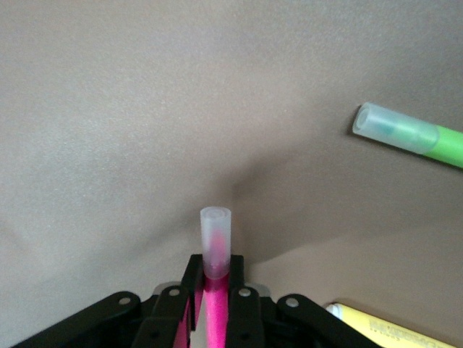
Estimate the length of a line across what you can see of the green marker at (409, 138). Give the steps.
True size: about 1.6 cm
Opposite edges: (406, 150), (416, 118)
Size in the image = sqrt((416 - 406)^2 + (150 - 118)^2) = 34 px
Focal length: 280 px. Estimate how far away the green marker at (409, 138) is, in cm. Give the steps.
Distance = focal length * true size / size in the image = 280 * 1.6 / 34 = 13.2 cm
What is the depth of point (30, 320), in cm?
21.1
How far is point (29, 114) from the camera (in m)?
0.157
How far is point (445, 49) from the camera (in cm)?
12.9
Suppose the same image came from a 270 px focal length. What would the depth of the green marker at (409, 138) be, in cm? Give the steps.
Distance = focal length * true size / size in the image = 270 * 1.6 / 34 = 12.7 cm
